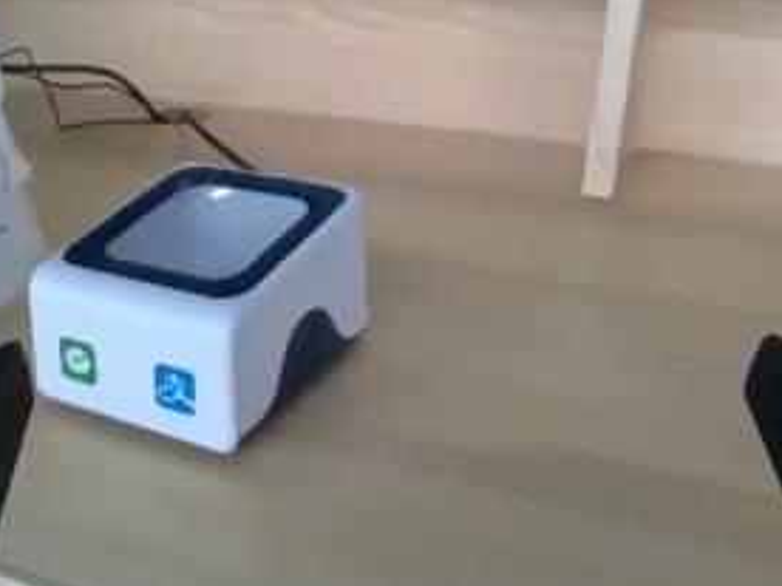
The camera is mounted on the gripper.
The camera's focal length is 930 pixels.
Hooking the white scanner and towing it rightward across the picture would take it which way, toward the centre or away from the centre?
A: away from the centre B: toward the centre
B
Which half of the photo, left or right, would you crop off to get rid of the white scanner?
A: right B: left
B
